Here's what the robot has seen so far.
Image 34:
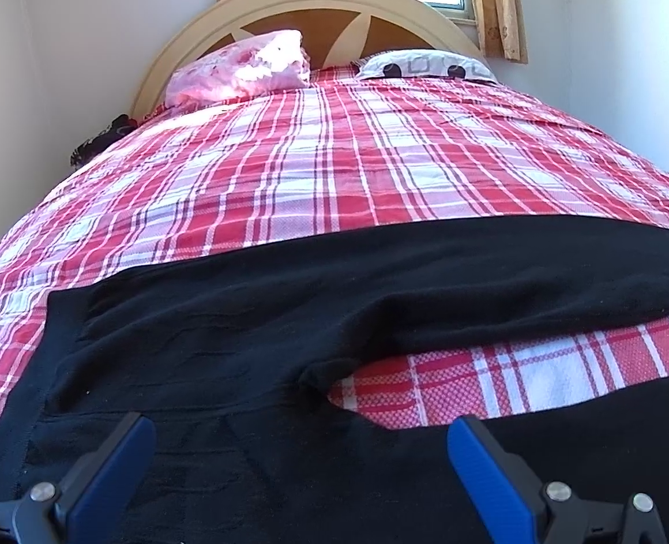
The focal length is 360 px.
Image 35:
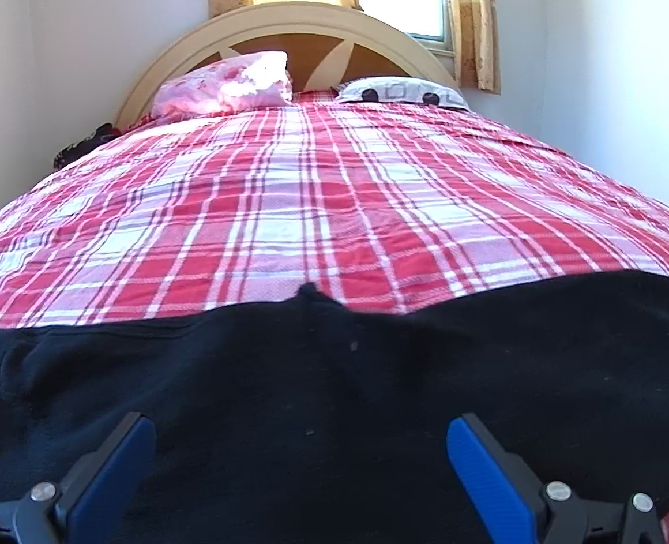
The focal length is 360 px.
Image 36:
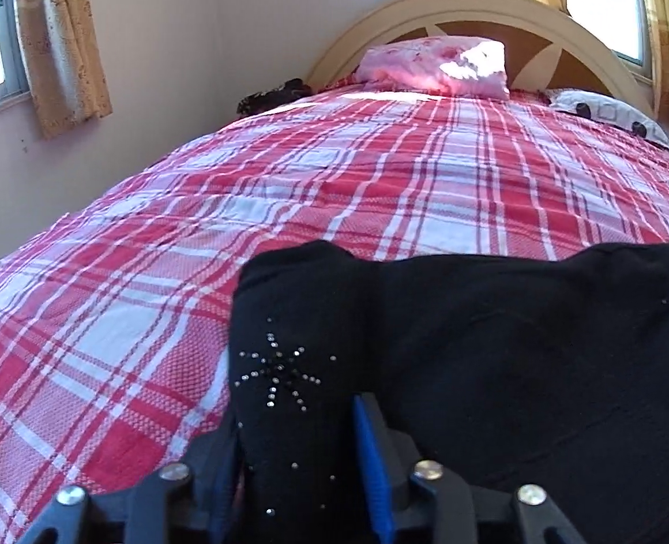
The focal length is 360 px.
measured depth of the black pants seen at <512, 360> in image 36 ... 11.0 centimeters
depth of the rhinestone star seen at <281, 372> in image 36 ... 10.5 centimeters
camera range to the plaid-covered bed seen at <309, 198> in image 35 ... 38.0 centimeters
